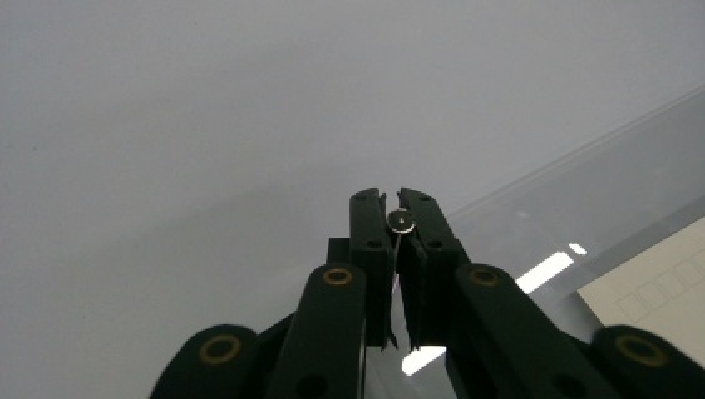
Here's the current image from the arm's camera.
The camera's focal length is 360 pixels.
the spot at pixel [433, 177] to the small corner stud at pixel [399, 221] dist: 3 inches
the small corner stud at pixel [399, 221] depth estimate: 4 inches
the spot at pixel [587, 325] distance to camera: 5 inches
